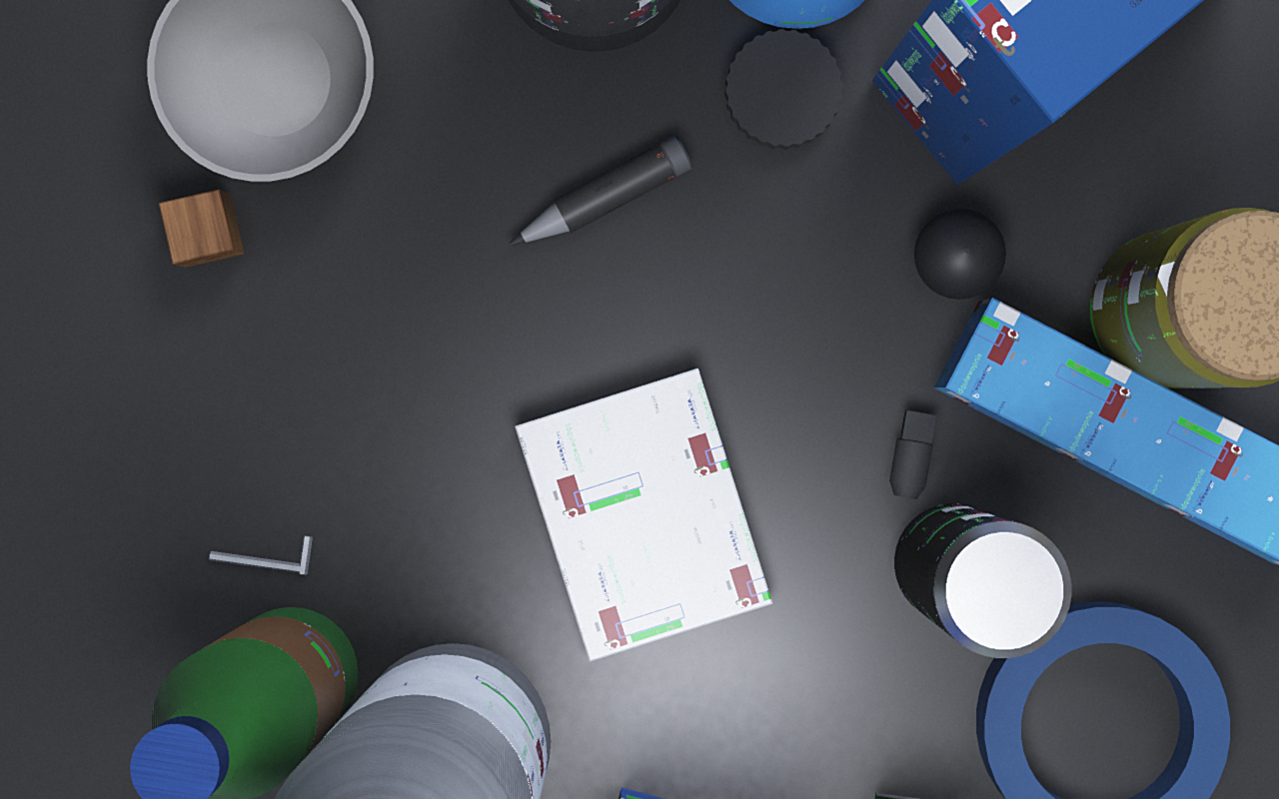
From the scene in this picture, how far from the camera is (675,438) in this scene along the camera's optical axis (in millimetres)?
900

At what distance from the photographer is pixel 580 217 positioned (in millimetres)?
906

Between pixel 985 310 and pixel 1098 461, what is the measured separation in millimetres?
81

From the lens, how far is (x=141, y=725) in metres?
0.923

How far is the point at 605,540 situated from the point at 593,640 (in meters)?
0.044

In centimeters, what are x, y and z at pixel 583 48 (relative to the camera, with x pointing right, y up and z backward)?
(-2.5, 15.6, -91.5)

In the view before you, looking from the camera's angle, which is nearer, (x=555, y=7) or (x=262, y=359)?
(x=555, y=7)

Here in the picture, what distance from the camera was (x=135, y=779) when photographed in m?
0.692

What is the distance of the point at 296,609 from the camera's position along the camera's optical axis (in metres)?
0.914

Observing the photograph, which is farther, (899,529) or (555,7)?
(899,529)

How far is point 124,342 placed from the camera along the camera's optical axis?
0.922 meters

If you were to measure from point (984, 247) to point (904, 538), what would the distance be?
0.433ft

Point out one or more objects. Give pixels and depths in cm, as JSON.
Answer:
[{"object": "jar", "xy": [1195, 302], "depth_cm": 78.0}, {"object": "plug", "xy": [912, 454], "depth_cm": 90.7}]

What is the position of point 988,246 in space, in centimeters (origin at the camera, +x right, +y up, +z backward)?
(15.0, 6.6, -88.4)

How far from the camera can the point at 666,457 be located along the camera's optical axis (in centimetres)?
90.0

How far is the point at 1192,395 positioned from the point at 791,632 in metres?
0.209

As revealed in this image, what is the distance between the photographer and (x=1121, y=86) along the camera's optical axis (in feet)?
3.023
